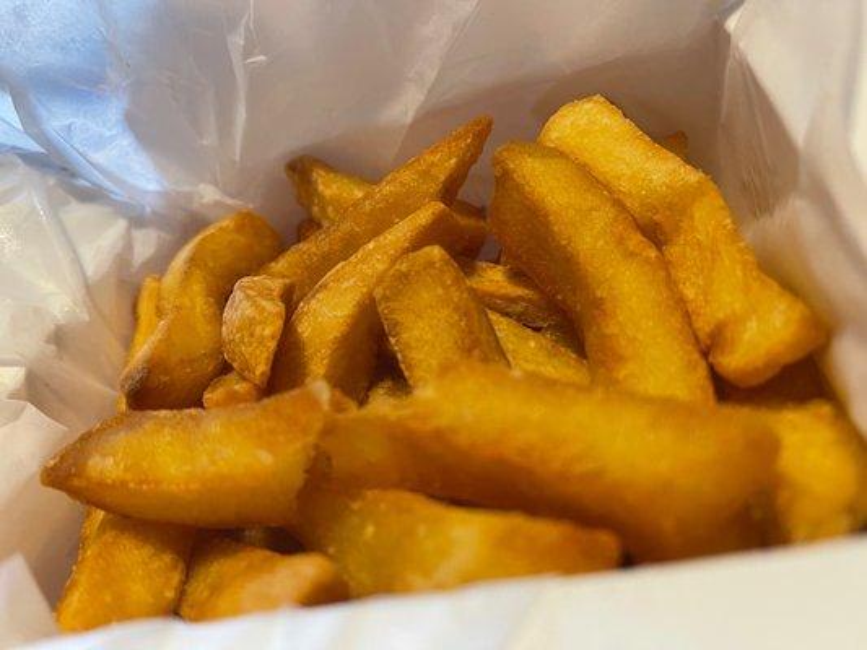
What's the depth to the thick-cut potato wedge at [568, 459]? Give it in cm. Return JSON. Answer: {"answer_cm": 28.5}
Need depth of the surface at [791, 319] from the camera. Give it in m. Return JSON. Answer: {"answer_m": 0.315}
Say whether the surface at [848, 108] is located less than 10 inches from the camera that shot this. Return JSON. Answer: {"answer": false}
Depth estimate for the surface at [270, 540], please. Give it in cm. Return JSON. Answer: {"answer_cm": 34.0}
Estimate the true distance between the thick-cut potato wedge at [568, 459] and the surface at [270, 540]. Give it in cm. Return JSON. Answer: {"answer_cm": 7.7}
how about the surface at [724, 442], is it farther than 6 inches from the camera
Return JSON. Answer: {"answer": true}
